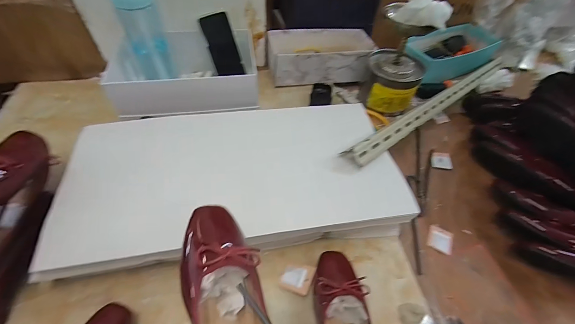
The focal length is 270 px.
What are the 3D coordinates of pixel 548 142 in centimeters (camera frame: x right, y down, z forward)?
(53.8, -4.1, 55.8)

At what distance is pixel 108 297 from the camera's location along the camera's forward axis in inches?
15.71

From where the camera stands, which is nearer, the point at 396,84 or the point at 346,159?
the point at 346,159

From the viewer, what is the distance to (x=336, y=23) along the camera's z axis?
822 mm

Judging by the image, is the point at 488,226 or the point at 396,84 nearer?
the point at 488,226

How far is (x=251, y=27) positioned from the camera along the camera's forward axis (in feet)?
2.185

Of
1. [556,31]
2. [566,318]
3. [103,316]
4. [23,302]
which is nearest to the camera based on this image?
[103,316]

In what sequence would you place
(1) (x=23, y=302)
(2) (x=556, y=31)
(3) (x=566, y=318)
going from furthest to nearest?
(2) (x=556, y=31), (3) (x=566, y=318), (1) (x=23, y=302)

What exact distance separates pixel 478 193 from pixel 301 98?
0.450m

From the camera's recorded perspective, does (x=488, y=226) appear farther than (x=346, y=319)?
Yes

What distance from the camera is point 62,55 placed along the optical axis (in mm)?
699

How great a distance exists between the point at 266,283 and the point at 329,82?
1.659 feet

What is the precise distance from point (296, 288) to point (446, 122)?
589 mm

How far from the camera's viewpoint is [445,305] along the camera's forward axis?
0.431 meters

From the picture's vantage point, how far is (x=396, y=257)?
459 millimetres

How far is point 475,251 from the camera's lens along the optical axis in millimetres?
488

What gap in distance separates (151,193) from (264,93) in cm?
39.5

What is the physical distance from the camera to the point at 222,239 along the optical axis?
1.008ft

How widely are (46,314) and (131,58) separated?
20.15 inches

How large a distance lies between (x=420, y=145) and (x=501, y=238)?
0.805ft

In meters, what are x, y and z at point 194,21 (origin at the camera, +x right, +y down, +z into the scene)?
(-0.216, -0.324, 0.625)

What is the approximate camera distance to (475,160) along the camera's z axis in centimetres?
62.3

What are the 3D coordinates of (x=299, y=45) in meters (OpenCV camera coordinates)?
(0.033, -0.328, 0.760)
